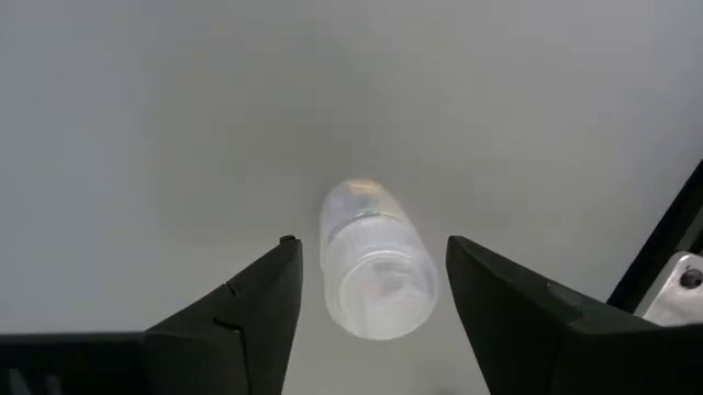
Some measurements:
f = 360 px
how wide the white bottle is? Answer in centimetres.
3.0
